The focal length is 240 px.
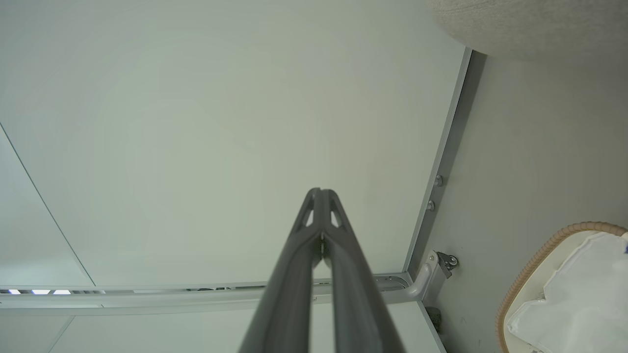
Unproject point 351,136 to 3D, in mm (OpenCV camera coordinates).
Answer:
(102, -108, 644)

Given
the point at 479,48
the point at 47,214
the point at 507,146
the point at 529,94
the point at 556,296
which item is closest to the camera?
the point at 479,48

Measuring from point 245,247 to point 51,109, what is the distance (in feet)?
2.042

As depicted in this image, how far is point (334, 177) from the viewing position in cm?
70.1

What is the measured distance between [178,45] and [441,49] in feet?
1.957

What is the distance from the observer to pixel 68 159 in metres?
0.607

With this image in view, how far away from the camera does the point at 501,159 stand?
0.556m

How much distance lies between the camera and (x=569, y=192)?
408mm

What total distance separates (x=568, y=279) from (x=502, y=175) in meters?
0.281

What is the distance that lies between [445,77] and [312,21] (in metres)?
0.347

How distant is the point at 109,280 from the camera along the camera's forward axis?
0.833 m

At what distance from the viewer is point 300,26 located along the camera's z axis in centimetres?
51.8

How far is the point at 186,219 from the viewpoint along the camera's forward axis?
73.1cm

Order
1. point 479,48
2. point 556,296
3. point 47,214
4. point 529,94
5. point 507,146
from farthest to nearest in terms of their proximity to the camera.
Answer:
point 47,214 > point 507,146 > point 529,94 > point 556,296 > point 479,48

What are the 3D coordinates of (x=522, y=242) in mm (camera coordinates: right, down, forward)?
(450, 142, 504)

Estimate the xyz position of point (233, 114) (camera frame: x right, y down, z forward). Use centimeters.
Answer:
(-19.8, -15.5, 59.7)

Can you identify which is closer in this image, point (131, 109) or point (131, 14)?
point (131, 14)

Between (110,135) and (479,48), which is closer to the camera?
(479,48)

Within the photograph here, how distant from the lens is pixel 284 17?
508 mm

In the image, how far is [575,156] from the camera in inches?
15.58

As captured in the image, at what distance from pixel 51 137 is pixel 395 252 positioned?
106.6 cm

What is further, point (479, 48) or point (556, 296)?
point (556, 296)

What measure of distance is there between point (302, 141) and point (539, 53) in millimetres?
493
